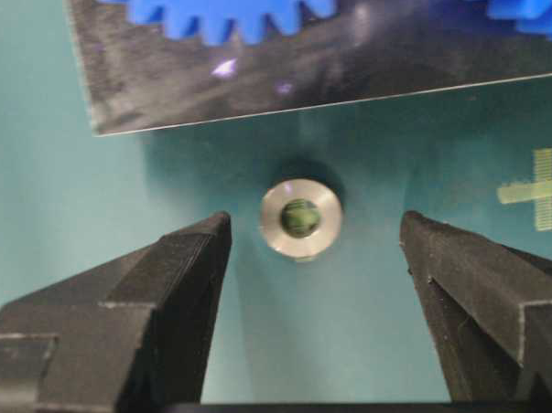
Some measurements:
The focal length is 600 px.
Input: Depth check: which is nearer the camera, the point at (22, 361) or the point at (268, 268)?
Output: the point at (22, 361)
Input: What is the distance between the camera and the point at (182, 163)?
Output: 17.5cm
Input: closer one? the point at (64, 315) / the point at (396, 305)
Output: the point at (64, 315)
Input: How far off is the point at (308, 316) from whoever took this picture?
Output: 18.8cm
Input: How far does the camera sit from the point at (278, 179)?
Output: 17.5cm
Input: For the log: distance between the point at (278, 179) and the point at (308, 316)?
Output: 4.6cm
